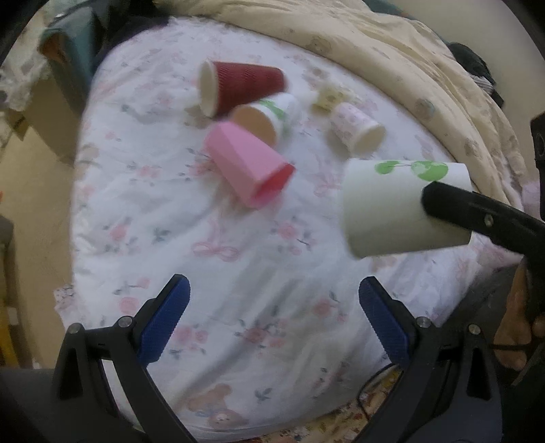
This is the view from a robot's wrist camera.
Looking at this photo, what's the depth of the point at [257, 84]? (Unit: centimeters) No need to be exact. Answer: 25 centimetres
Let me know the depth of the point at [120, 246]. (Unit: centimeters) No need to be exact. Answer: 19 centimetres
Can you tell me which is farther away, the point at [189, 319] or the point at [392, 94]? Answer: the point at [392, 94]
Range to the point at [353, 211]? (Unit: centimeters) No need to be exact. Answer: 11 centimetres
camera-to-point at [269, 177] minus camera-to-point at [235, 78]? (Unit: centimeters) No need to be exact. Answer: -3 centimetres
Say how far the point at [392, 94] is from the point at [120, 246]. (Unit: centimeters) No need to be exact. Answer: 57 centimetres
